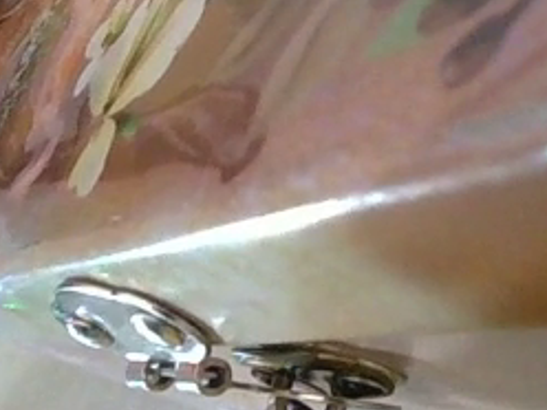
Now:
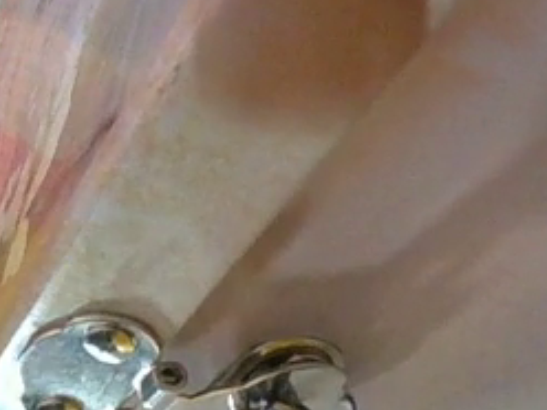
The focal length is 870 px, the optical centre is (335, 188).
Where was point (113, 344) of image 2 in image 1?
moved
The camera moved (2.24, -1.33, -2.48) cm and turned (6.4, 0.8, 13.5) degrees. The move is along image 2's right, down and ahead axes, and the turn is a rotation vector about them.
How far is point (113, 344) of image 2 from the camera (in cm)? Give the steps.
In image 1: it moved, so can't triangulate
Estimated depth: about 8.9 cm
